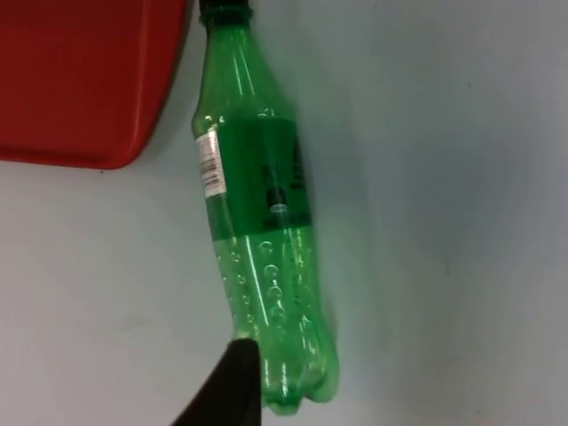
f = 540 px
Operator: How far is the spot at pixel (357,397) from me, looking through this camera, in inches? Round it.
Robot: About 14 in.
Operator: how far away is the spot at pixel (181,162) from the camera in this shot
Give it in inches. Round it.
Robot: About 14 in from the camera.
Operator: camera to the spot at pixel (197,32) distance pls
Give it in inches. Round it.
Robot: 14 in, roughly.
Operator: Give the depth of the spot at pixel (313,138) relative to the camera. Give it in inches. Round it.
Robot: Looks like 14 in.
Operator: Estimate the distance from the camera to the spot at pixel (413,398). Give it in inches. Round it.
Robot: Its depth is about 13 in.
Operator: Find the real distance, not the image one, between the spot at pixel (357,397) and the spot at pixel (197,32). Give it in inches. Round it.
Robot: The distance is about 10 in.
